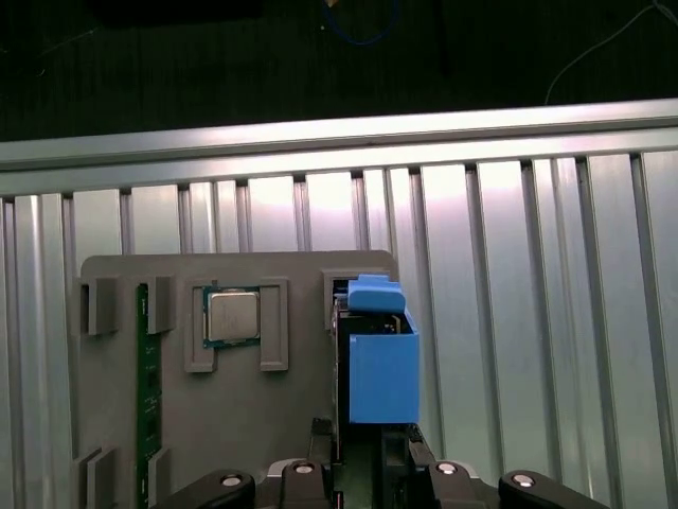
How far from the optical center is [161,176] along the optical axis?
0.931ft

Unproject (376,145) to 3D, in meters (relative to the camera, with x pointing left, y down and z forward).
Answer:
(-0.026, -0.079, 0.291)

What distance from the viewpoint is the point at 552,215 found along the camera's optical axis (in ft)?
0.963

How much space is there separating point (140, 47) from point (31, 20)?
0.955 feet

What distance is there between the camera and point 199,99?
109.2cm

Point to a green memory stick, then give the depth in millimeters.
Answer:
(148, 372), 259 millimeters

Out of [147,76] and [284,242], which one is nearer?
[284,242]

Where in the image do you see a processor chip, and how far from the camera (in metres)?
(230, 316), 0.265 metres

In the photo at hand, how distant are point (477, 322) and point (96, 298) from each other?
0.246 metres

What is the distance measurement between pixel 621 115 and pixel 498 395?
0.709 feet

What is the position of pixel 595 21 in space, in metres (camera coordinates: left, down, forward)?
(-0.711, -0.657, 1.148)

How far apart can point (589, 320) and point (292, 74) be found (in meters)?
1.016

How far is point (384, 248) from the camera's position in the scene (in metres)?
0.287

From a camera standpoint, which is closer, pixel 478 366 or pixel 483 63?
pixel 478 366

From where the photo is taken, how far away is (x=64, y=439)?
275 millimetres

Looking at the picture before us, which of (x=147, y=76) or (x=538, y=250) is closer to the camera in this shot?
(x=538, y=250)

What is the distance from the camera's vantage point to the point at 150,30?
3.594 ft

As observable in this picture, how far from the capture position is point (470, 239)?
290 mm

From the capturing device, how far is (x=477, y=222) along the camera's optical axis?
294 millimetres
